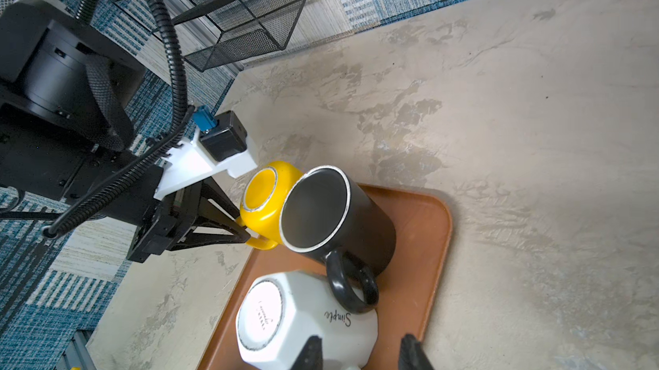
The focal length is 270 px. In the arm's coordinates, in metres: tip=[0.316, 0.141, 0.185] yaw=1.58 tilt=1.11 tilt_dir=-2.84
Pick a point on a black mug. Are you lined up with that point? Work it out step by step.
Black mug: at (335, 227)
Where the gripper would land if lowered straight down: (460, 368)
Gap right in the image ≈ -0.059 m
Gap up in the image ≈ 0.091 m
Image right, in the arm's axes = (cos(yaw), sin(yaw)) = (cos(1.58), sin(1.58)) = (-0.009, 1.000)
Image up, in the arm's axes = (-sin(yaw), cos(yaw)) = (-1.000, -0.009)
Move = gap right * image right + gap up * image up = -0.059 * (-0.009, 1.000) + 0.091 * (-1.000, -0.009) = (-0.090, -0.060) m
Target = tip + move = (0.316, 0.141) + (-0.090, -0.060) = (0.226, 0.081) m
Length of the move = sqrt((-0.090)^2 + (-0.060)^2) = 0.108 m
Lined up (within 0.02 m)? 0.108 >= 0.02, so no
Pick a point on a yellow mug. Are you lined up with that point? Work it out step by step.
Yellow mug: at (266, 191)
Where the gripper would land if lowered straight down: (460, 368)
Gap right in the image ≈ -0.147 m
Gap up in the image ≈ 0.151 m
Image right, in the arm's axes = (cos(yaw), sin(yaw)) = (cos(1.58), sin(1.58)) = (-0.009, 1.000)
Image up, in the arm's axes = (-sin(yaw), cos(yaw)) = (-1.000, -0.009)
Move = gap right * image right + gap up * image up = -0.147 * (-0.009, 1.000) + 0.151 * (-1.000, -0.009) = (-0.150, -0.148) m
Target = tip + move = (0.316, 0.141) + (-0.150, -0.148) = (0.166, -0.007) m
Length of the move = sqrt((-0.150)^2 + (-0.148)^2) = 0.211 m
Lined up (within 0.02 m)? 0.211 >= 0.02, so no
